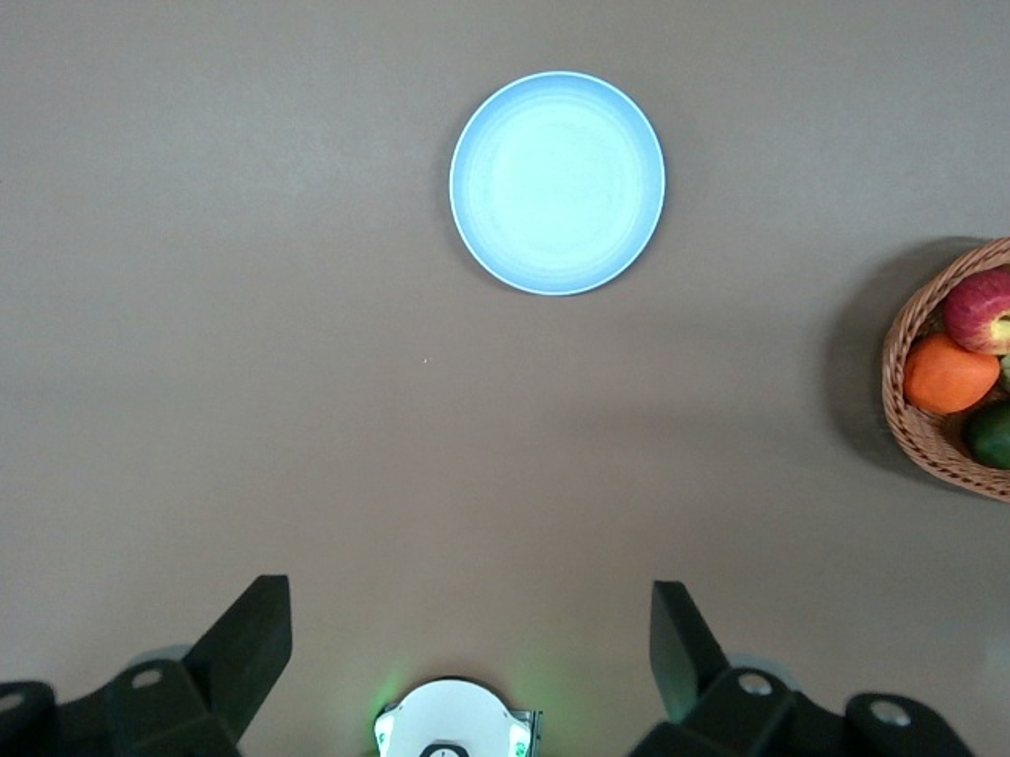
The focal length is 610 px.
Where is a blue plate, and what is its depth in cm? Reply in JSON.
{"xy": [556, 174], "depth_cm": 57.7}
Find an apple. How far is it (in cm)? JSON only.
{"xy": [976, 306], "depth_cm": 51.2}
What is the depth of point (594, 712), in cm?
74.0
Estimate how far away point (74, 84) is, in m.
0.57
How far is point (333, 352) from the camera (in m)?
0.63
